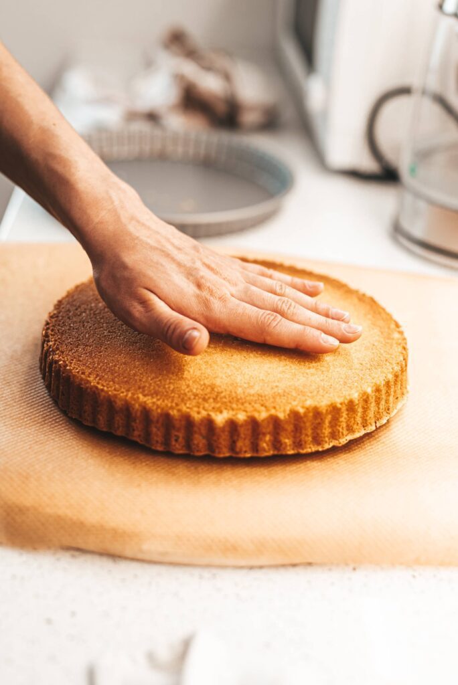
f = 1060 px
Measure longest side of the golden brown cake seen at x=224, y=380. Report lengths in cm.
=> Physically, the golden brown cake seen at x=224, y=380 is about 25.8 centimeters in length.
